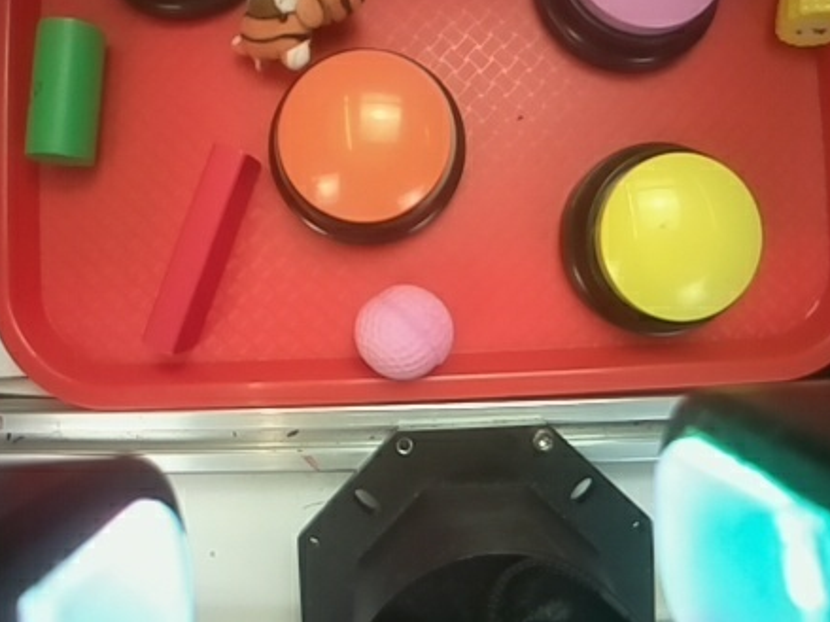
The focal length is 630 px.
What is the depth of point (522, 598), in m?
0.195
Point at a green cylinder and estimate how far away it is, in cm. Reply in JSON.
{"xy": [67, 87], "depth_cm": 26.9}
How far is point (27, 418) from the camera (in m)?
0.284
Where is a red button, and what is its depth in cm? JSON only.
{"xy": [365, 133], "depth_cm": 25.5}
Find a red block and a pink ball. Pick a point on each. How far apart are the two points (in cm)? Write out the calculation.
Red block: at (205, 250), depth ≈ 26.6 cm
Pink ball: at (407, 331), depth ≈ 26.2 cm
Gap across the image ≈ 9.3 cm
Depth gap = 26.6 - 26.2 = 0.4 cm
Distance = sqrt(gap across the image^2 + depth gap^2) = sqrt(9.3^2 + 0.4^2) = 9.3 cm
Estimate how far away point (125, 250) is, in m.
0.284
